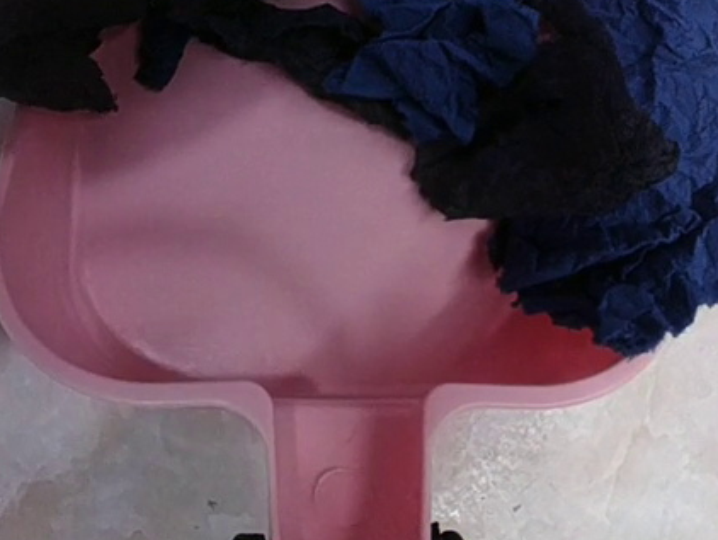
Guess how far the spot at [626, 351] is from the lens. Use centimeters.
In camera coordinates, the spot at [626, 351] has a depth of 9.6 cm.
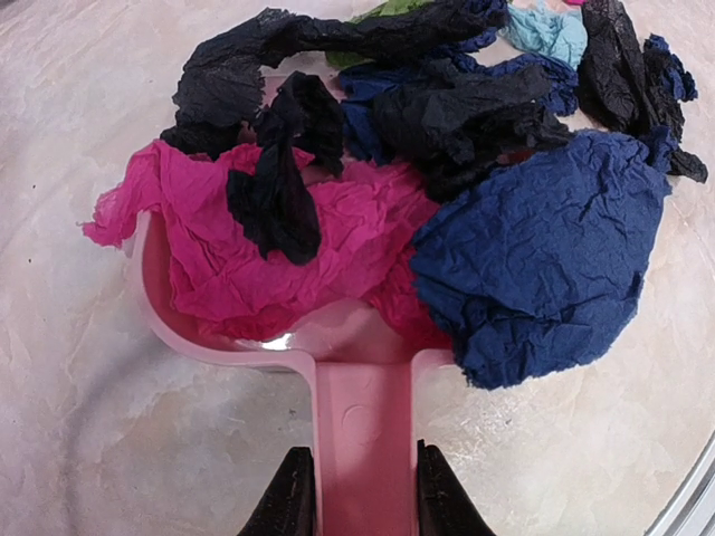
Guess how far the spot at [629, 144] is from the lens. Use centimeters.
In camera coordinates, the spot at [629, 144] has a depth of 10.8 cm.
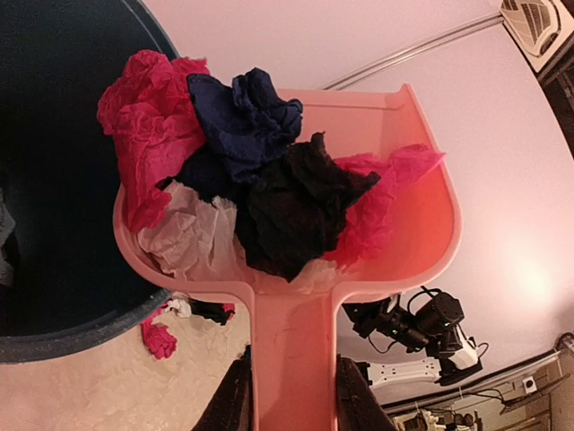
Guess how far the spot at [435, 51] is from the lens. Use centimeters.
In camera coordinates, the spot at [435, 51] has a depth of 80.0 cm.
